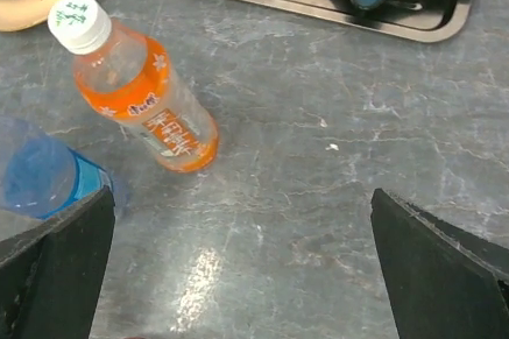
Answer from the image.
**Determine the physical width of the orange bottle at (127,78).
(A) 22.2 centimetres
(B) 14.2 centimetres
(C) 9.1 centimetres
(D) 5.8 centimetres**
D

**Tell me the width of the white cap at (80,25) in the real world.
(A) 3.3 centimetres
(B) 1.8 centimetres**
A

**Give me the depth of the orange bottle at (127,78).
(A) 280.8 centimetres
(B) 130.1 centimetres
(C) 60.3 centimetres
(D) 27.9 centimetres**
D

